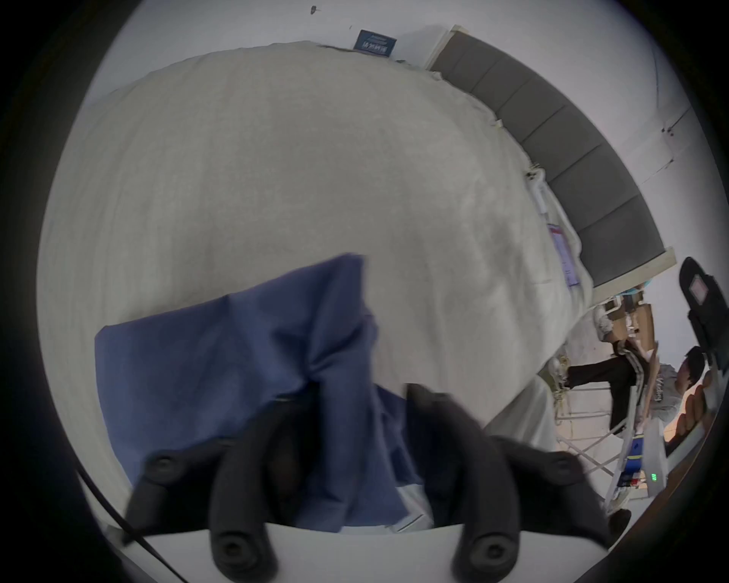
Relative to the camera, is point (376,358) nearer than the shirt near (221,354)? No
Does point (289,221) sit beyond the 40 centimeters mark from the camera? No
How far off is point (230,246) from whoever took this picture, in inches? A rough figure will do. 6
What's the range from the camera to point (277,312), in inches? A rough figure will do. 5
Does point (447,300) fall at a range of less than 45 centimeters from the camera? Yes
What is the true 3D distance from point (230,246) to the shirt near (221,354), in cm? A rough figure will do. 9
